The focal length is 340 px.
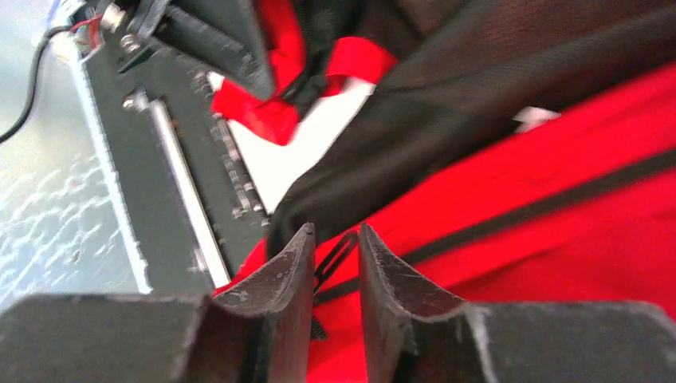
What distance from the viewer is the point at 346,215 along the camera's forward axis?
20.5 centimetres

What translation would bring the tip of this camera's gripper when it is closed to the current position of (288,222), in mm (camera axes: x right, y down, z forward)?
(-30, 2, 63)

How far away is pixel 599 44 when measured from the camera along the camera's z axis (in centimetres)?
16.3

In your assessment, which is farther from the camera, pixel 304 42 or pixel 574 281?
pixel 304 42

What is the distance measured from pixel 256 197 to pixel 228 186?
27mm

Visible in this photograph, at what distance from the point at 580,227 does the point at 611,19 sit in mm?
99

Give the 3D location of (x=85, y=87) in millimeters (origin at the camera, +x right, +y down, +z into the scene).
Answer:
(-253, -103, 336)

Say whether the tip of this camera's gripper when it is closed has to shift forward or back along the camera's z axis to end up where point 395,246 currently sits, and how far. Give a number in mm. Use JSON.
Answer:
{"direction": "forward", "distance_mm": 42}

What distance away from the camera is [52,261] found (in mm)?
319

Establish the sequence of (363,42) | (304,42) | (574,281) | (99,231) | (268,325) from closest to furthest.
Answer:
(268,325) < (574,281) < (363,42) < (304,42) < (99,231)

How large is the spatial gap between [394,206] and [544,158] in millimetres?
80

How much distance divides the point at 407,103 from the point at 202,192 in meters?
0.178

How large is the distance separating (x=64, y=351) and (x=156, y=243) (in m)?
0.281

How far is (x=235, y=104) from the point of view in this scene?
25.4 centimetres

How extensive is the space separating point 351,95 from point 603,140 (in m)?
0.149

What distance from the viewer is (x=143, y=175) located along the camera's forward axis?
294 millimetres

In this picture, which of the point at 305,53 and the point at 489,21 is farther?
the point at 305,53

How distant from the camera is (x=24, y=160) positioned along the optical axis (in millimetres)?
354

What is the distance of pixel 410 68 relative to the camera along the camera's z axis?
0.187 metres

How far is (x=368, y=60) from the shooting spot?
0.203 m

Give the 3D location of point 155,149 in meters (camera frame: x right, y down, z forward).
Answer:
(-0.159, -0.036, 0.293)

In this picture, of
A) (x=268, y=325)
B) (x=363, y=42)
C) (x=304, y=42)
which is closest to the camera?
(x=268, y=325)

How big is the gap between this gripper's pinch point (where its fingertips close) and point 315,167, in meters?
0.072

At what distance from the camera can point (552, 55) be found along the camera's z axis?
16.7cm

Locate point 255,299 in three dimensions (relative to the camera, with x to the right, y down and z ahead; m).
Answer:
(-0.018, 0.023, 0.072)

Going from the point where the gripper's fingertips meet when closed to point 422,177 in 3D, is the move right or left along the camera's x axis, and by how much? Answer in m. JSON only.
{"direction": "right", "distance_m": 0.047}

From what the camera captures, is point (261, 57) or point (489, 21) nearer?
point (489, 21)
